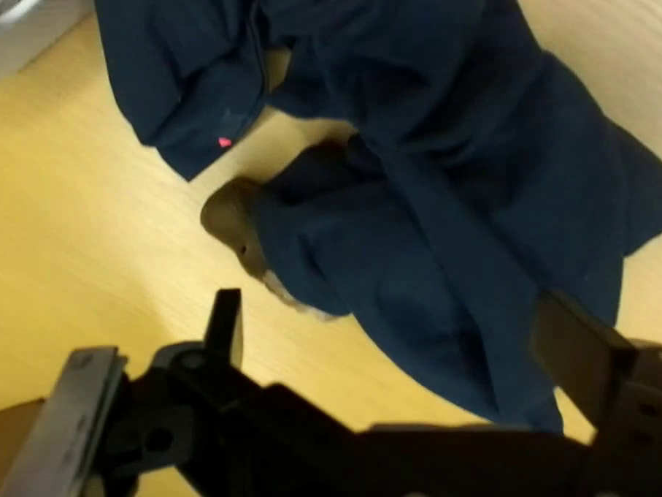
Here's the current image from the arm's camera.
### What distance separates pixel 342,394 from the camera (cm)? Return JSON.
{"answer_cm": 43.9}

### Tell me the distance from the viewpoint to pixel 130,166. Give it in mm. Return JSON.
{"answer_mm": 380}

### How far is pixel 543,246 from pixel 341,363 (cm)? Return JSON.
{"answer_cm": 20.0}

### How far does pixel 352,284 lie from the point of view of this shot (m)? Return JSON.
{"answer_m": 0.298}

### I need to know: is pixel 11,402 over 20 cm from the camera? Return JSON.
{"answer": true}

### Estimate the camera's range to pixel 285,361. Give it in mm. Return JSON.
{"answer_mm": 432}

